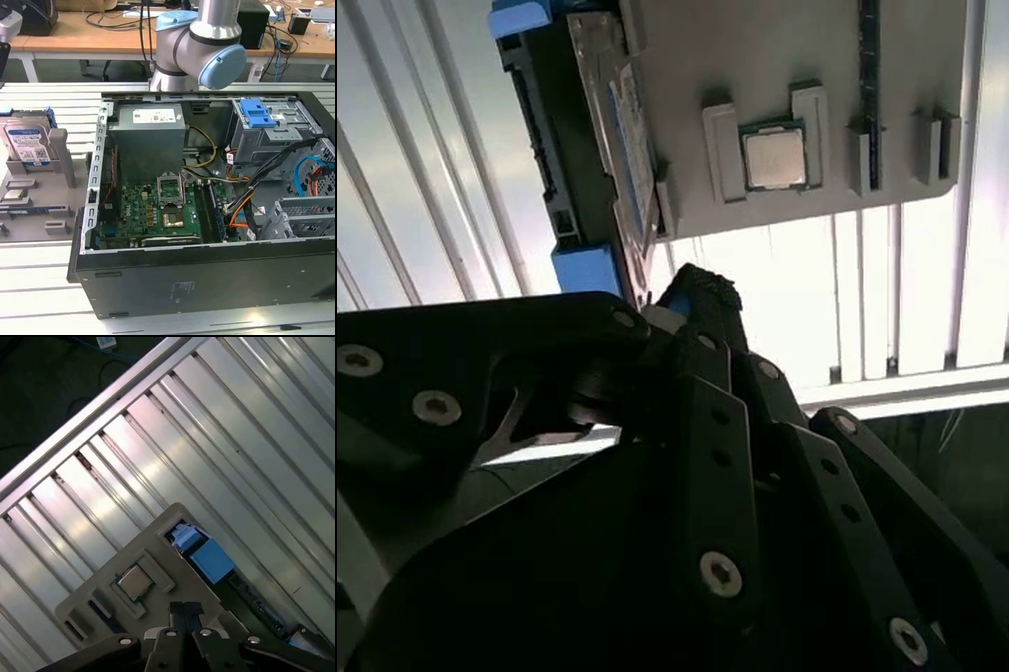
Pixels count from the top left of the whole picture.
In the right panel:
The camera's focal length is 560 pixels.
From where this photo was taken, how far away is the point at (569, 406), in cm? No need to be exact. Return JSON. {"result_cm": 11}
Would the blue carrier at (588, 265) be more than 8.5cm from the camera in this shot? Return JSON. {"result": true}
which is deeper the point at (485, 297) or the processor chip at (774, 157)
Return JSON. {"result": "point at (485, 297)"}
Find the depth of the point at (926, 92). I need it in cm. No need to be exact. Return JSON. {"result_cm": 29}
